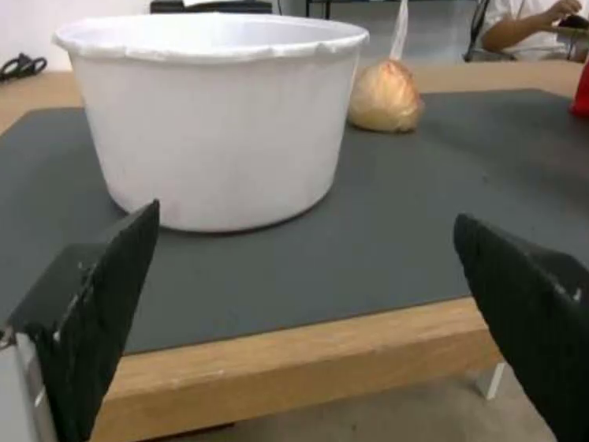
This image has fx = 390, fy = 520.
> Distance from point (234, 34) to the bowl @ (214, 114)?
195 mm.
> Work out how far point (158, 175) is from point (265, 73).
85 mm.
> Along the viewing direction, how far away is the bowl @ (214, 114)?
225 mm.
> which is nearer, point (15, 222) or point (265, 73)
Point (265, 73).
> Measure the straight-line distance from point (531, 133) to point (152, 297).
482 mm.
